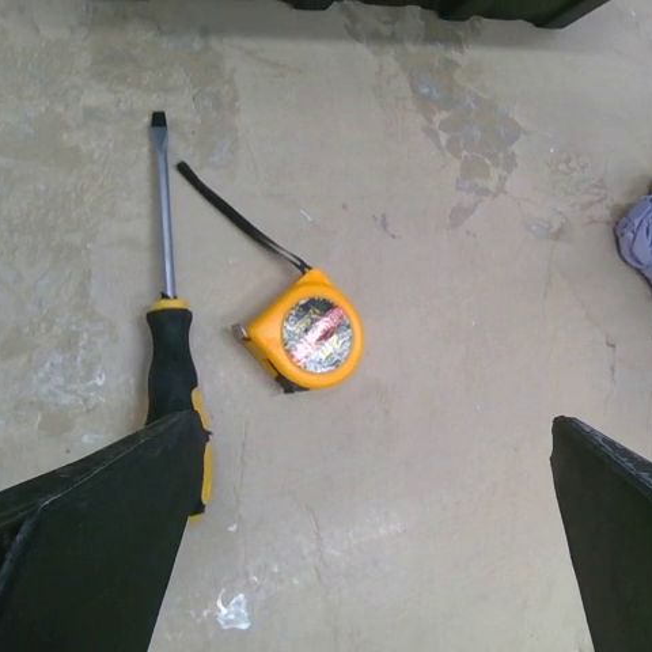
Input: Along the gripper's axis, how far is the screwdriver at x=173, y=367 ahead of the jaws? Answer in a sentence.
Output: The screwdriver at x=173, y=367 is 8.5cm ahead.
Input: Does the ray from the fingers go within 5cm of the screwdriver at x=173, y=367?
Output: no
